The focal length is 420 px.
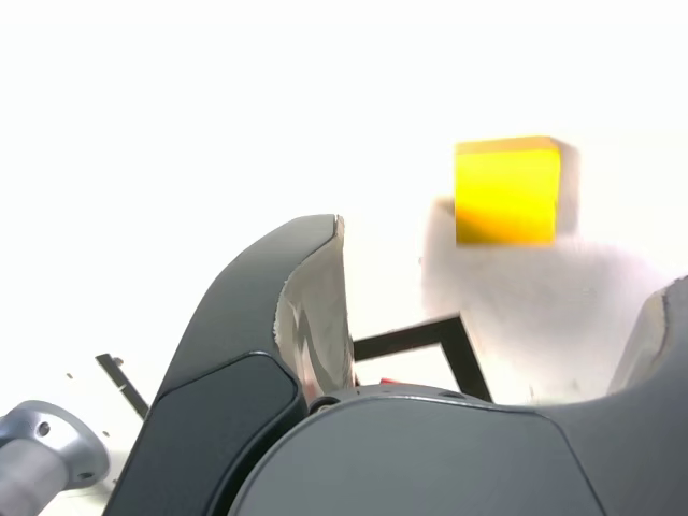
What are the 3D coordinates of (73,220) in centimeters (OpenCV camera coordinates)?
(-18.3, -2.6, 28.5)

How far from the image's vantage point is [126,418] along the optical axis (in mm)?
365

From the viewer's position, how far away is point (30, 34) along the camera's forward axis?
23.6cm

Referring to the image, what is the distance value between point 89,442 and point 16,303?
14.4 centimetres

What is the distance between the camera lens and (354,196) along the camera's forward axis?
230mm

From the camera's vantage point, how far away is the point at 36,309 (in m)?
0.331

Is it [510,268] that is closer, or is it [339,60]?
[339,60]

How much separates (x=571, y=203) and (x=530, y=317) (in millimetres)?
68

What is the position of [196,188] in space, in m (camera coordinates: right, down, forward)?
(-0.087, -0.042, 0.251)

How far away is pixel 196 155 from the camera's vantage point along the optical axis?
0.794 ft

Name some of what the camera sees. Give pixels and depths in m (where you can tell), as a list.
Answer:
- red cube (387,381)
- yellow cube (506,189): 0.183 m

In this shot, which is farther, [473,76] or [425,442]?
[473,76]

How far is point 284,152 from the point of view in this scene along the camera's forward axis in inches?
8.98

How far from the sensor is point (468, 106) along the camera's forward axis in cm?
19.7

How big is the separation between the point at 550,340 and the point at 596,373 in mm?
34

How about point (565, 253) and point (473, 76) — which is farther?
point (565, 253)

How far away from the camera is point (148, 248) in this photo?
0.279m

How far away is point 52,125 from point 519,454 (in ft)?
1.006
